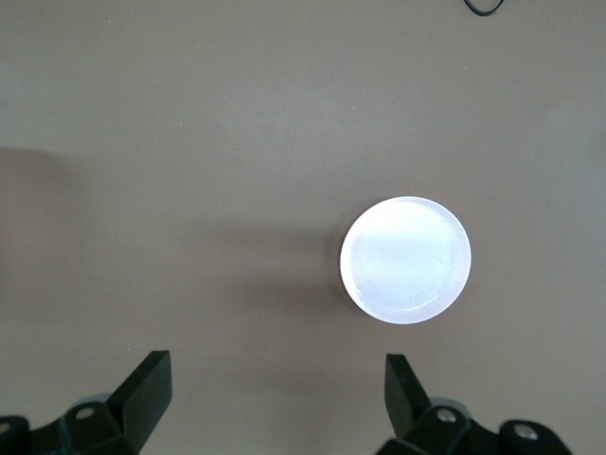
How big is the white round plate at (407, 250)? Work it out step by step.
Real size ≈ 18.4 cm
Edges: (359, 306), (452, 213)
Size in pixels = √((452 - 359)² + (306 - 213)²) = 132 px
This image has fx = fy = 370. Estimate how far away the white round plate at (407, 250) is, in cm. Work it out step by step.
Depth = focal length × real size / size in pixels = 370 × 18.4 / 132 = 51.6 cm
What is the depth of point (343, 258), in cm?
52.0
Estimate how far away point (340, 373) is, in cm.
56.0
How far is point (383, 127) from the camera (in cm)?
50.5
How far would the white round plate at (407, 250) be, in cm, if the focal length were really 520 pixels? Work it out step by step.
Depth = focal length × real size / size in pixels = 520 × 18.4 / 132 = 72.5 cm
